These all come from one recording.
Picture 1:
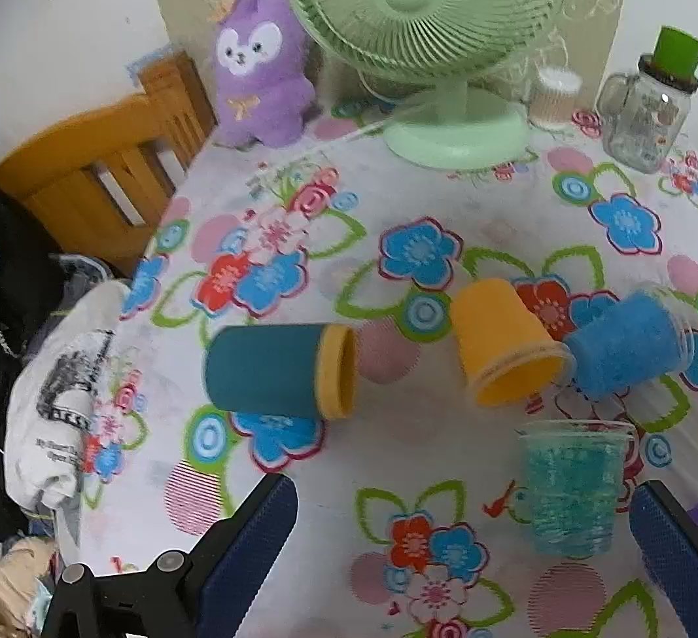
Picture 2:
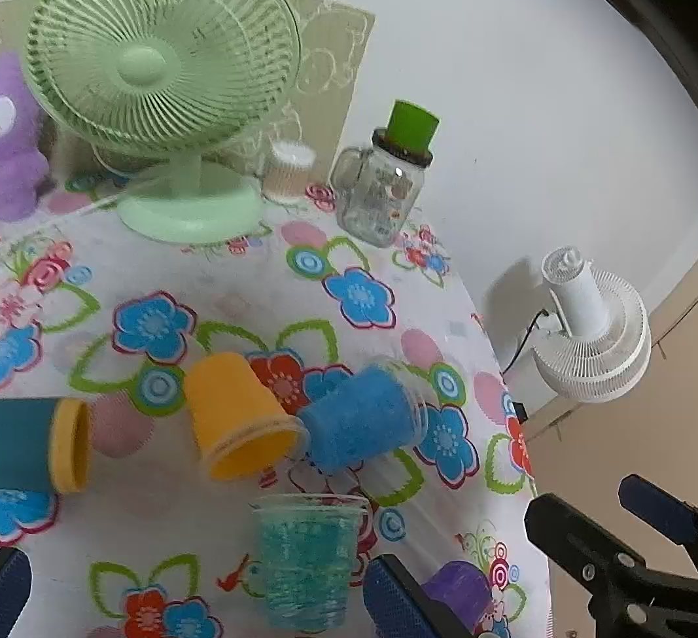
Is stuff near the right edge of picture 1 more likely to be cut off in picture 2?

no

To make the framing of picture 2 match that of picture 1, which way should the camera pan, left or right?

left

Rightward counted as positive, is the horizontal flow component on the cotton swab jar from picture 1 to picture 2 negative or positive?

negative

